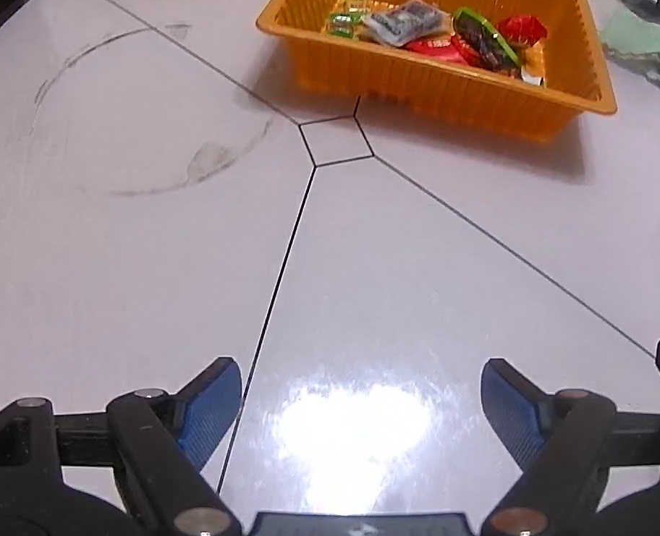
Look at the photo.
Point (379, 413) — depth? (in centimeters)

29.0 centimeters

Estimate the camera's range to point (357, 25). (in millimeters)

465 millimeters

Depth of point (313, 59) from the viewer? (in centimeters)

39.1 centimeters

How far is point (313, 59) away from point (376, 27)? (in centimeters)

9.4 centimeters

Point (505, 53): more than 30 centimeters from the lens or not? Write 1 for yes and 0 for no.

1

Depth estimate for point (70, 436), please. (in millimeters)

87 millimeters

